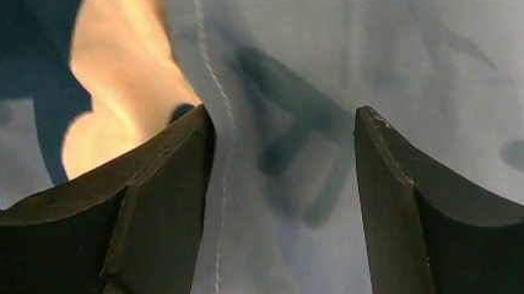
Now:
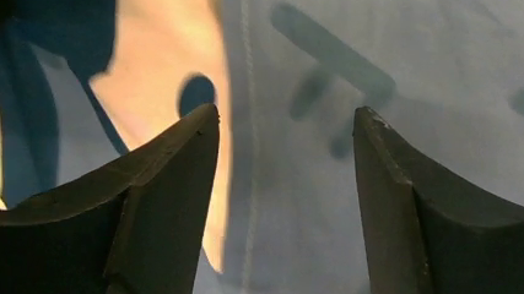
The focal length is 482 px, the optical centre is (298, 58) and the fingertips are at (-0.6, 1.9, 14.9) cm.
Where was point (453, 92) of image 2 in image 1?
[437, 142]
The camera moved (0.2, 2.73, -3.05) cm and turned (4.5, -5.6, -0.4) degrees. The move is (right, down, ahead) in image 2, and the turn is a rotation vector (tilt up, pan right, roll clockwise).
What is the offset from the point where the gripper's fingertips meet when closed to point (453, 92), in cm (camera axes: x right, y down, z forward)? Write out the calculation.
Match in image 1: (437, 142)
Lens distortion: small
With the camera's turn undone = (437, 142) rotated by (-4.5, 5.6, 0.4) degrees = (492, 186)
Disparity in y = 186 - 92 = 94 px
Pixels from centre = 186 - 58 = 128 px
Depth = (focal length · move down - pixels from centre · move ahead) / disparity = (482 · 2.73 - 128 · (-3.05)) / 94 = (1315.86 - (-390.4)) / 94 = 1706.26 / 94 = 18.2 cm
Right of the camera = (x - centre x) · depth / focal length = (453 - 298) · 18.2 / 482 = 5.9 cm
Down from the camera = (y - centre y) · depth / focal length = (92 - 58) · 18.2 / 482 = 1.3 cm
Offset = (right, down, depth) - fingertips = (5.9, 1.3, 18.2) - (-0.6, 1.9, 14.9) = (6.5, -0.6, 3.3) cm
Between the fingers? no
